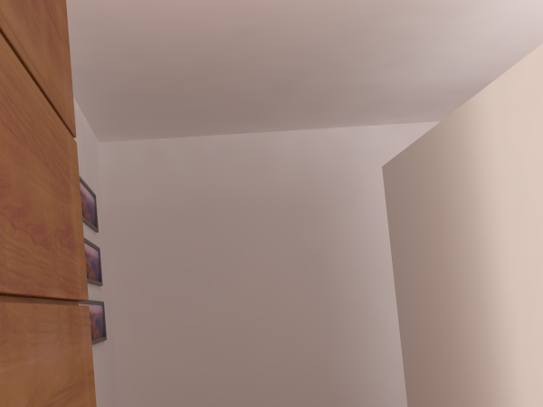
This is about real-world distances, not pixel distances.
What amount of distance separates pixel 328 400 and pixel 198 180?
1921 mm

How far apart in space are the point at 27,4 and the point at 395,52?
11.0ft

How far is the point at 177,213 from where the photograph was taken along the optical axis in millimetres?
6073

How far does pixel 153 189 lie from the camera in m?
6.08

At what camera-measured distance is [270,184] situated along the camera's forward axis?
243 inches

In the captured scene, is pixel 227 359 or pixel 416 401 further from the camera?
pixel 227 359

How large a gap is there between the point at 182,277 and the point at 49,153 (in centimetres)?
472

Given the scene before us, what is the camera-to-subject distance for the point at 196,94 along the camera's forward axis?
4975mm

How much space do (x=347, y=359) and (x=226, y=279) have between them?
3.60 ft

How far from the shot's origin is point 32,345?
1066 mm

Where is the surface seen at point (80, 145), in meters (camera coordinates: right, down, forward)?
(-1.13, -0.35, 4.92)

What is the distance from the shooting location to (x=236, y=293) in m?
6.03

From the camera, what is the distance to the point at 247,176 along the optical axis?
242 inches

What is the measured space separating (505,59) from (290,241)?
220cm

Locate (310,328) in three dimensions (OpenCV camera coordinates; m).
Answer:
(0.30, 0.95, 6.05)

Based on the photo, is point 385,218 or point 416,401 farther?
point 385,218

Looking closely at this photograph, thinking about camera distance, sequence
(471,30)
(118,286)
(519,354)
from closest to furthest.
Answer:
(519,354)
(471,30)
(118,286)

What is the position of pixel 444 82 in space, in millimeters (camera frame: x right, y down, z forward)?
(1126, -786, 5165)

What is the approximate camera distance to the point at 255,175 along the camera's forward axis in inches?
243

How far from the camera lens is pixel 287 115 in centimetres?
571

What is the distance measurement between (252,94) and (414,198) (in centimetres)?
128

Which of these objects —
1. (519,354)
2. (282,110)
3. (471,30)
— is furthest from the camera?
(282,110)
